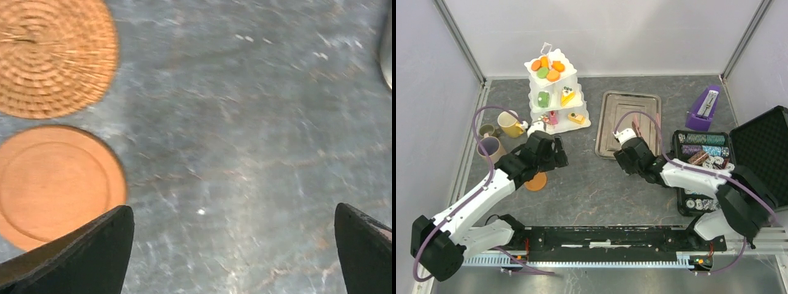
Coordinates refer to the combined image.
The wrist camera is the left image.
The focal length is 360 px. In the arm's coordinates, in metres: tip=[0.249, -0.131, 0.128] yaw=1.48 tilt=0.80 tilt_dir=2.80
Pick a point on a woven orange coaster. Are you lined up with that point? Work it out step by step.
Woven orange coaster: at (30, 41)
Spot straight below the gripper: (194, 175)
Gap right in the image ≈ -0.102 m
Gap up in the image ≈ 0.091 m
Image right, in the arm's axes = (cos(yaw), sin(yaw)) = (cos(1.48), sin(1.48)) = (0.091, 0.996)
Image up, in the arm's axes = (-sin(yaw), cos(yaw)) = (-0.996, 0.091)
Move = gap right × image right + gap up × image up = -0.102 × (0.091, 0.996) + 0.091 × (-0.996, 0.091) = (-0.100, -0.093) m
Goal = tip + move = (0.249, -0.131) + (-0.100, -0.093) = (0.149, -0.224) m
Length of the move = √((-0.100)² + (-0.093)²) = 0.137 m
Lined up (within 0.02 m)? 0.137 ≥ 0.02, so no
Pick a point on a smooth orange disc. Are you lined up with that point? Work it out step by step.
Smooth orange disc: at (52, 184)
Spot straight below the gripper: (194, 175)
Gap right in the image ≈ -0.095 m
Gap up in the image ≈ -0.001 m
Image right, in the arm's axes = (cos(yaw), sin(yaw)) = (cos(1.48), sin(1.48)) = (0.091, 0.996)
Image up, in the arm's axes = (-sin(yaw), cos(yaw)) = (-0.996, 0.091)
Move = gap right × image right + gap up × image up = -0.095 × (0.091, 0.996) + (-0.001) × (-0.996, 0.091) = (-0.008, -0.095) m
Goal = tip + move = (0.249, -0.131) + (-0.008, -0.095) = (0.241, -0.226) m
Length of the move = √((-0.008)² + (-0.095)²) = 0.095 m
Lined up (within 0.02 m)? 0.095 ≥ 0.02, so no
